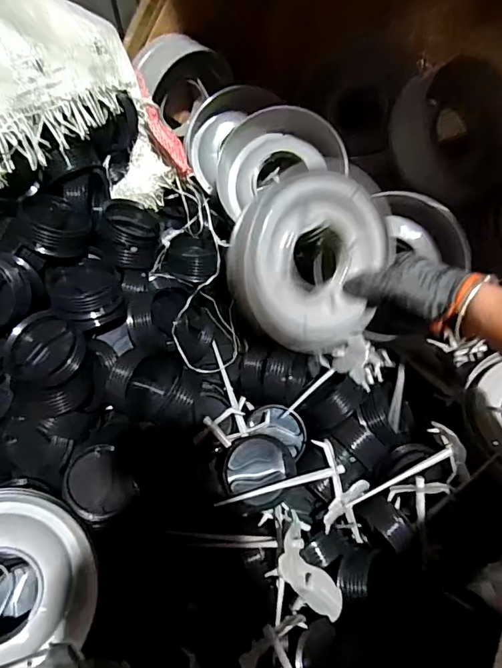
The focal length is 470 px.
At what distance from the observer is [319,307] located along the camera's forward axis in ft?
1.465

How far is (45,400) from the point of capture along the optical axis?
1.446 feet

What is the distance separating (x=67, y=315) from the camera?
0.456 meters

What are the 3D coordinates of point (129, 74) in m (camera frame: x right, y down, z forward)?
(-0.135, -0.290, 0.519)

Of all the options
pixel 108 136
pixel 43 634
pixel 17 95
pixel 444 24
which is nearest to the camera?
pixel 43 634

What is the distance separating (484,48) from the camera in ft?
2.208

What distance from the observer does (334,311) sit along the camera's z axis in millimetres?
455

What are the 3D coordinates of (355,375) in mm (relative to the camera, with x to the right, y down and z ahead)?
(112, 44, 498)

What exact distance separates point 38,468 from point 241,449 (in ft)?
0.646

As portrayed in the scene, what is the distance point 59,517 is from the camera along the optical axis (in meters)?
0.425

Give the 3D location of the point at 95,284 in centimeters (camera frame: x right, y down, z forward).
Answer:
(-16.5, -5.3, 49.3)

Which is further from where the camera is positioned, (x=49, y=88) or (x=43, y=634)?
(x=49, y=88)

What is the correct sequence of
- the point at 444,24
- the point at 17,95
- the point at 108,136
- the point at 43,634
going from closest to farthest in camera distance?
1. the point at 43,634
2. the point at 17,95
3. the point at 108,136
4. the point at 444,24

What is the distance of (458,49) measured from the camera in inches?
26.29

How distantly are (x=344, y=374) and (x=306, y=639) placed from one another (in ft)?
0.827

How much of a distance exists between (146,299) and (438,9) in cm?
56.9

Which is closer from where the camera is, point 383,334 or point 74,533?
point 74,533

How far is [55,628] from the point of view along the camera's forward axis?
0.390m

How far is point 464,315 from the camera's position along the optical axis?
0.404 meters

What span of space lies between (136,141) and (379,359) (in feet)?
1.236

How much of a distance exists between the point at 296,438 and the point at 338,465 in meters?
0.057

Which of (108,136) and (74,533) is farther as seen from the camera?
(108,136)

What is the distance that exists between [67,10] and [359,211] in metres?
0.372
